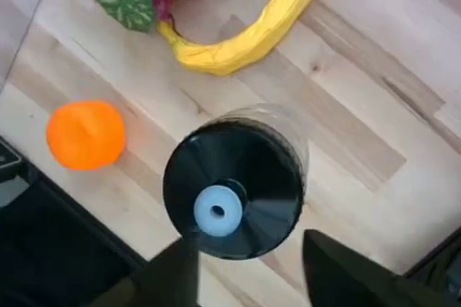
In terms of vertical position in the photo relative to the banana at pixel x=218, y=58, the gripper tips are further down.
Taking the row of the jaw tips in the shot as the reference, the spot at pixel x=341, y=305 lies below it.
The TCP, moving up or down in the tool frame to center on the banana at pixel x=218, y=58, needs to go 5.6 cm up.
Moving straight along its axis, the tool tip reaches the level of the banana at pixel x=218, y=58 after 23.9 cm.
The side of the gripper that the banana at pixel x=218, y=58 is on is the left.
